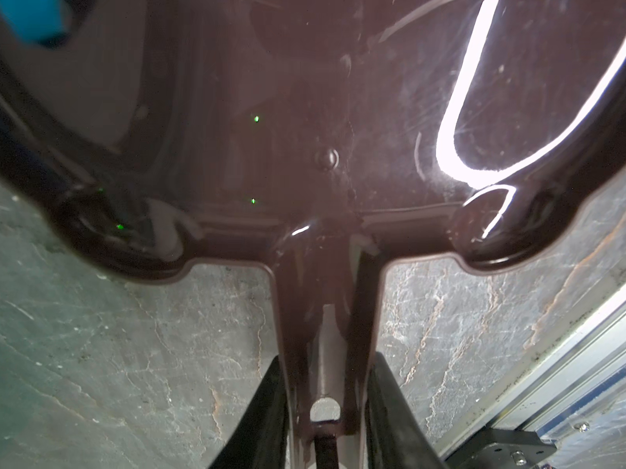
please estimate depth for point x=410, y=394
Estimated at 7.1 inches.
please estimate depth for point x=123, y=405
Estimated at 7.1 inches.
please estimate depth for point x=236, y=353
Estimated at 6.0 inches.
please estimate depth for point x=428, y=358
Estimated at 6.2 inches.
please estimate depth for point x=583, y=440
Estimated at 8.7 inches.
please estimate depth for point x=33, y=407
Estimated at 7.1 inches.
